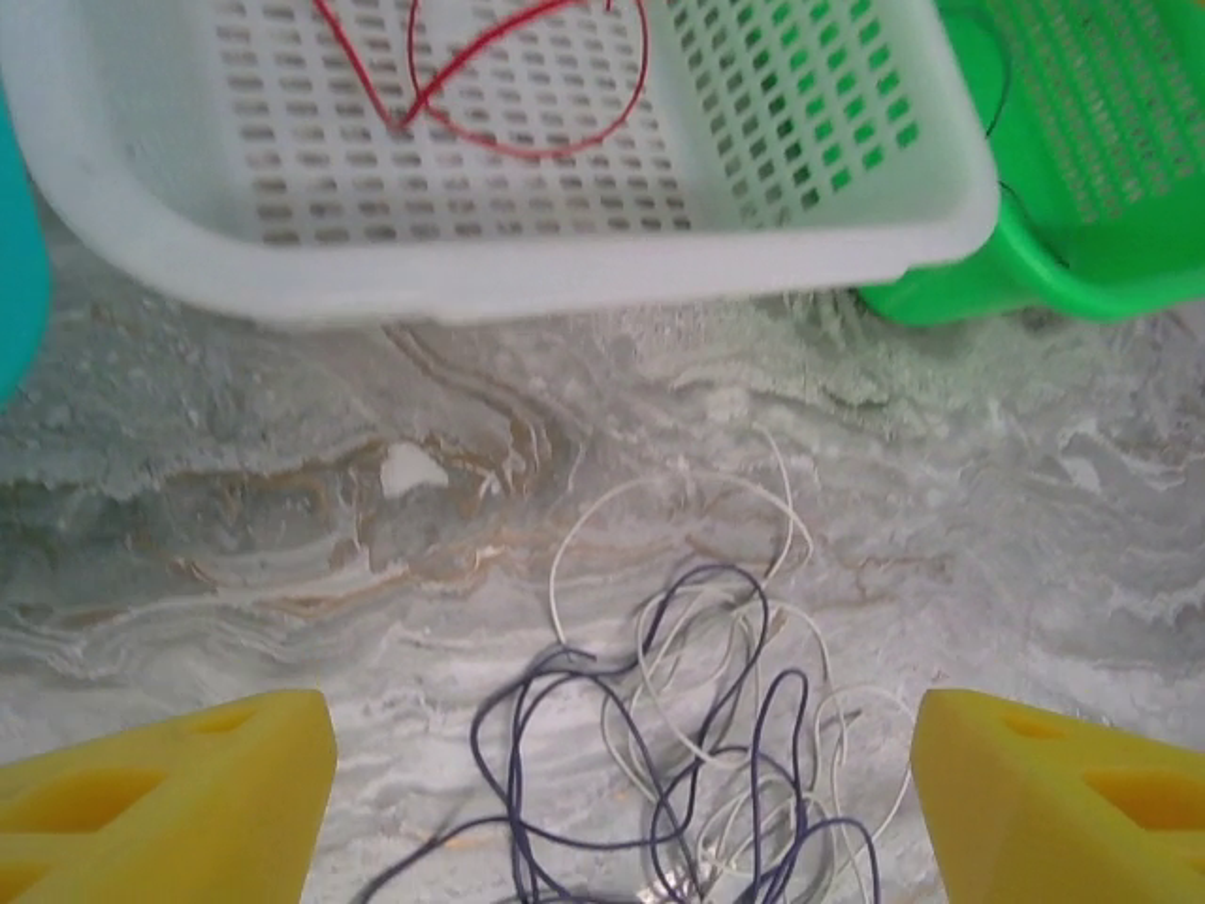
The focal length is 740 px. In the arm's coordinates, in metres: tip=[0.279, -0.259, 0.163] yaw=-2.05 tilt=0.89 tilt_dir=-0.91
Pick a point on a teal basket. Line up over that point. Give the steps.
Teal basket: pixel (23, 249)
Going straight down, the gripper lands at: (397, 718)
Offset right in the image ≈ -0.085 m
Offset up in the image ≈ 0.071 m
Image right, in the arm's axes = (cos(yaw), sin(yaw)) = (cos(-2.05), sin(-2.05)) = (-0.461, -0.887)
Image up, in the arm's axes = (-sin(yaw), cos(yaw)) = (0.887, -0.461)
Move = offset right × image right + offset up × image up = -0.085 × (-0.461, -0.887) + 0.071 × (0.887, -0.461) = (0.102, 0.043) m
Target = tip + move = (0.279, -0.259) + (0.102, 0.043) = (0.381, -0.216) m
Length of the move = √(0.102² + 0.043²) = 0.111 m
Lined up already (within 0.02 m)? 0.111 ≥ 0.02, so no
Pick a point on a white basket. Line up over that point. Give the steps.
White basket: pixel (801, 149)
Going straight down, the gripper lands at: (397, 718)
Offset right in the image ≈ 0.123 m
Offset up in the image ≈ 0.208 m
Image right, in the arm's axes = (cos(yaw), sin(yaw)) = (cos(-2.05), sin(-2.05)) = (-0.461, -0.887)
Image up, in the arm's axes = (-sin(yaw), cos(yaw)) = (0.887, -0.461)
Move = offset right × image right + offset up × image up = 0.123 × (-0.461, -0.887) + 0.208 × (0.887, -0.461) = (0.128, -0.205) m
Target = tip + move = (0.279, -0.259) + (0.128, -0.205) = (0.407, -0.464) m
Length of the move = √(0.128² + (-0.205)²) = 0.242 m
Lined up already (within 0.02 m)? 0.242 ≥ 0.02, so no
